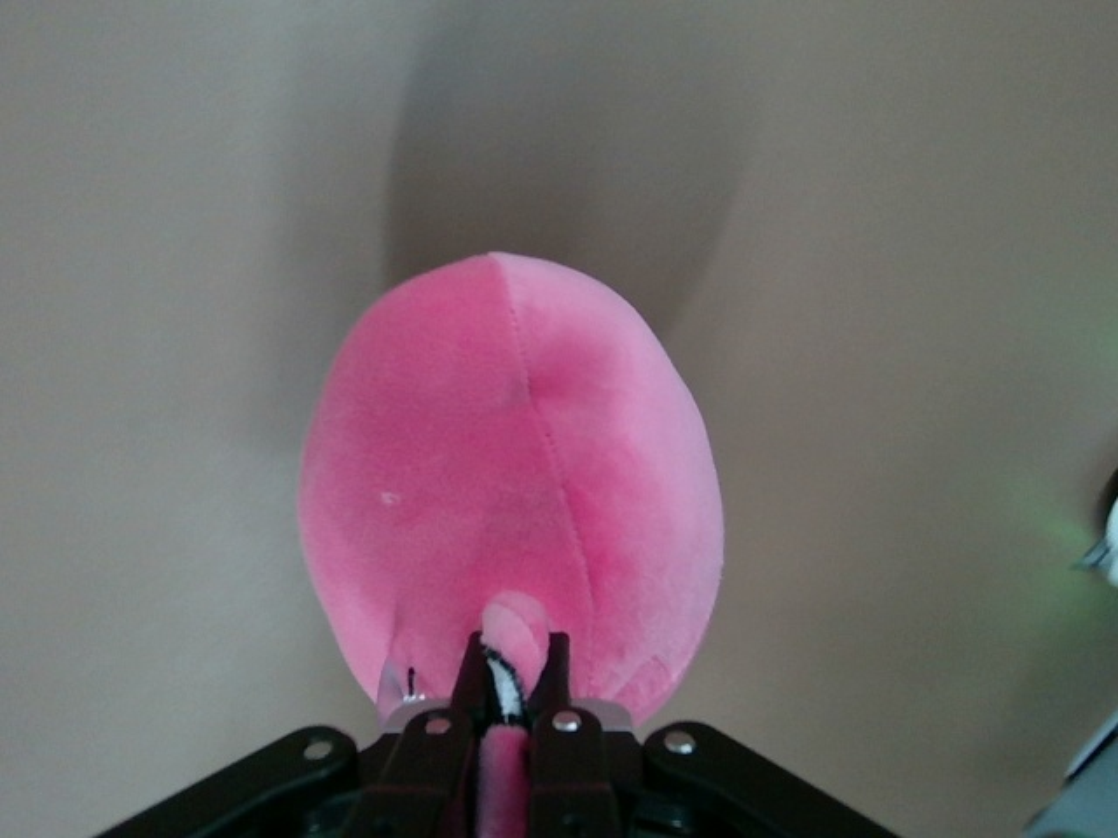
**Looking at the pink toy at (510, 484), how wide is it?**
11.7 cm

